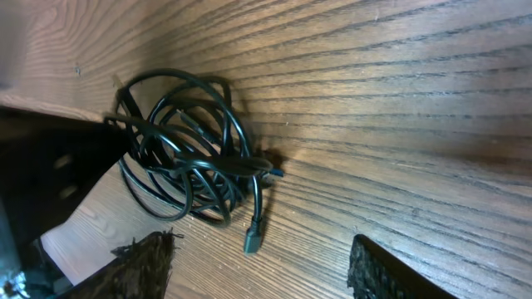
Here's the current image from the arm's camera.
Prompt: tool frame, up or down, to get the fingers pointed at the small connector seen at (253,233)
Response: Down.

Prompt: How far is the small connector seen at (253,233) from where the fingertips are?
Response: Approx. 3.7 inches.

